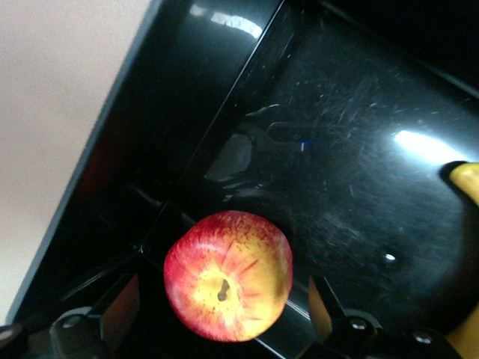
Q: fingertips to the apple at (x=228, y=272) under 0.06 metres?
A: Yep
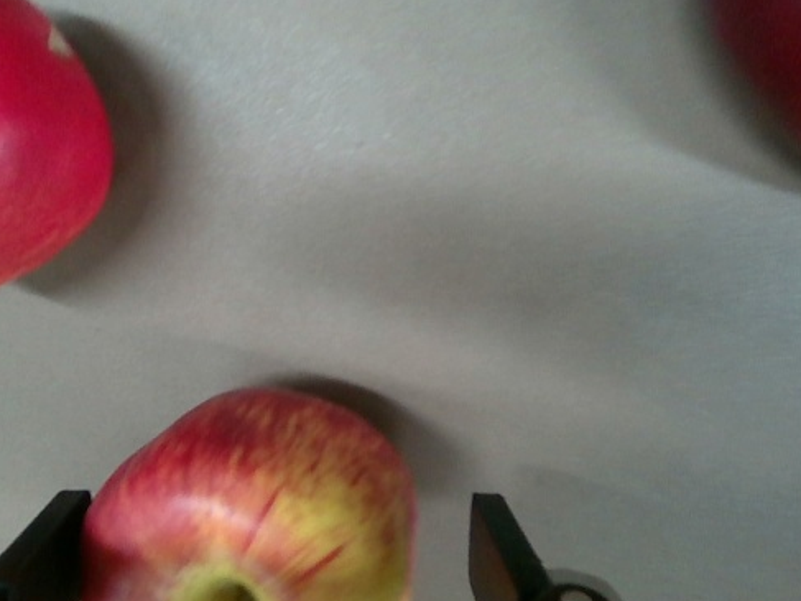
Q: fingertips to the apple at (x=247, y=539) under 0.08 metres?
A: Yep
